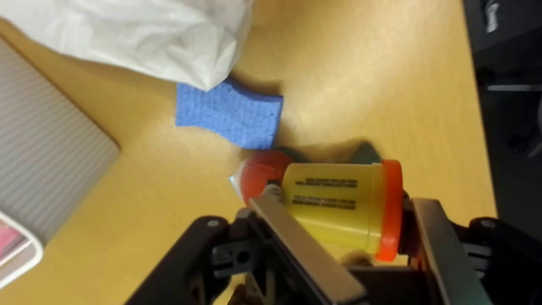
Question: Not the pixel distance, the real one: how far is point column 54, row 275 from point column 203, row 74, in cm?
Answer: Roughly 49.0cm in a straight line.

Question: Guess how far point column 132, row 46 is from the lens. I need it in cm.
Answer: Approximately 25.5cm.

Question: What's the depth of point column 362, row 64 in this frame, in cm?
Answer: It's 31.4cm away.

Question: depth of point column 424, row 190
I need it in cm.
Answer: Point column 424, row 190 sits about 38.4cm away.

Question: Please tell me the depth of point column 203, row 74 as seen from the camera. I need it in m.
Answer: 0.261m or so.

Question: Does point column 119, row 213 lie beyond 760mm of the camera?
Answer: no

